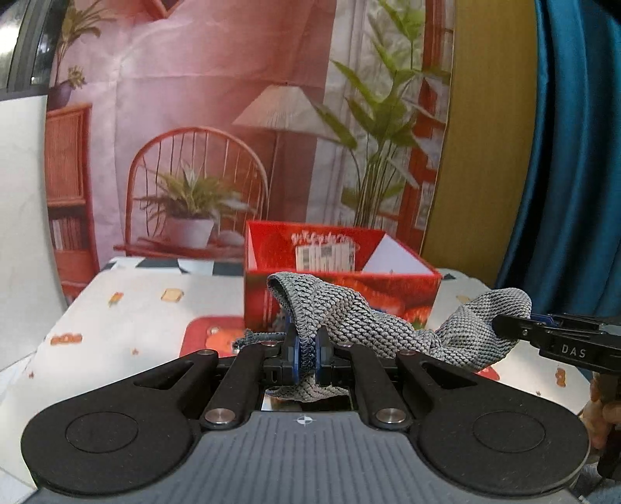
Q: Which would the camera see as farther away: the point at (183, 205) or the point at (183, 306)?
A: the point at (183, 205)
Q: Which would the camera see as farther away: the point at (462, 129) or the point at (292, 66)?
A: the point at (462, 129)
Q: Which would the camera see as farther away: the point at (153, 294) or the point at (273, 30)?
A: the point at (273, 30)
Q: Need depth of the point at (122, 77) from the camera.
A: 53.3 cm
